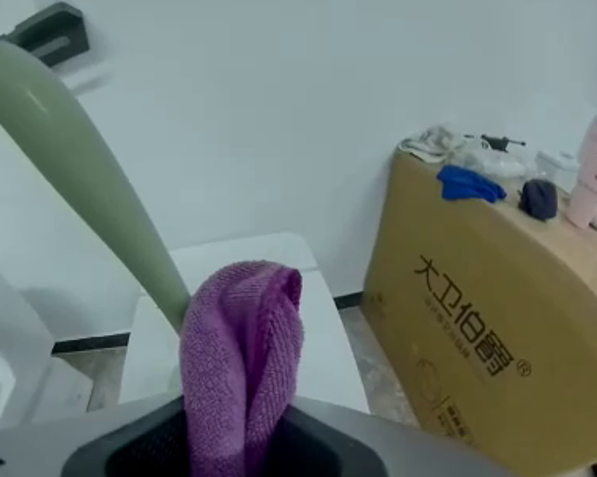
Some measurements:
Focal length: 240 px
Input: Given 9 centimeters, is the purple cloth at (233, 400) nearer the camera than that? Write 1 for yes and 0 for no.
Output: 1
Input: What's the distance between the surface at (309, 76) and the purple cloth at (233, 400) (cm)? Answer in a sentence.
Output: I get 62.0 centimeters.
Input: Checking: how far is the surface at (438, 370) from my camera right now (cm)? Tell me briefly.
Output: Looks like 55.7 centimeters.
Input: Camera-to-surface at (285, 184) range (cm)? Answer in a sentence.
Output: It's 63.6 centimeters away.
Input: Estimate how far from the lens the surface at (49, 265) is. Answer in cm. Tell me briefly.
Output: Roughly 46.5 centimeters.
